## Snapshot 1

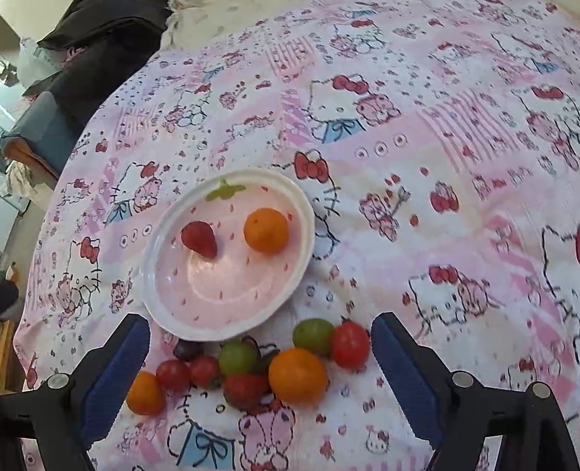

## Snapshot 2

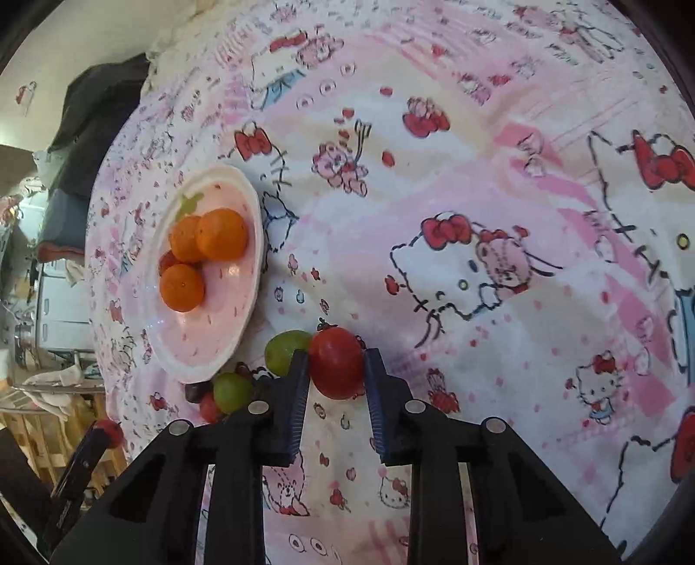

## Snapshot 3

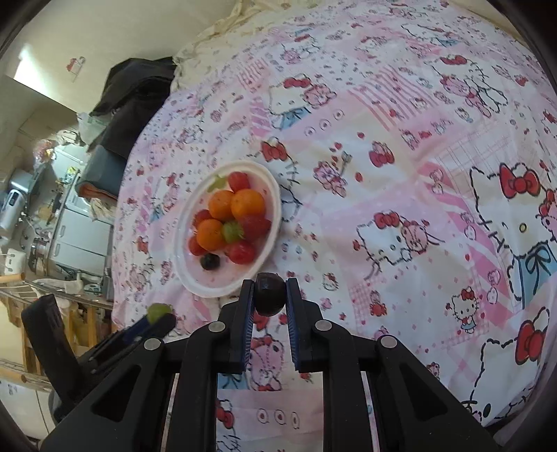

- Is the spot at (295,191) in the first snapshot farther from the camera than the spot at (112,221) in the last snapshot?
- no
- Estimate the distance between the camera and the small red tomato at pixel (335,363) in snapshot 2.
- 119 mm
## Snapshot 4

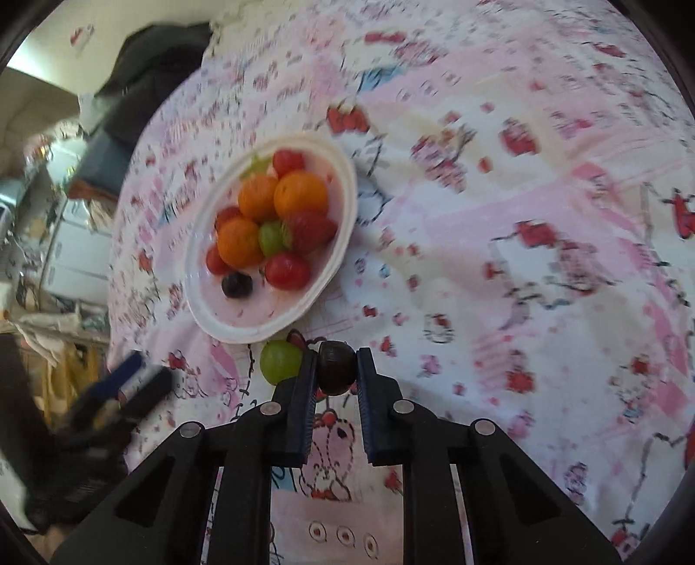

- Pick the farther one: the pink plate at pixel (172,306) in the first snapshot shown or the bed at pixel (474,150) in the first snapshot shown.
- the pink plate
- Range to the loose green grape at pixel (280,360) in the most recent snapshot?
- 172 mm
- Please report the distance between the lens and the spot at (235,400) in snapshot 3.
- 184 mm
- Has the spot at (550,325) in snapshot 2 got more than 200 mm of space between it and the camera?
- no
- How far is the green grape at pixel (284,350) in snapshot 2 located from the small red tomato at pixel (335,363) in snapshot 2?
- 39 mm
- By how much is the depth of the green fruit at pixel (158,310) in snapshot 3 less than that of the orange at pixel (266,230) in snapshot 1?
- 87 mm
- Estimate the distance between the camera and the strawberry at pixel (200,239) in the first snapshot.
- 321 mm
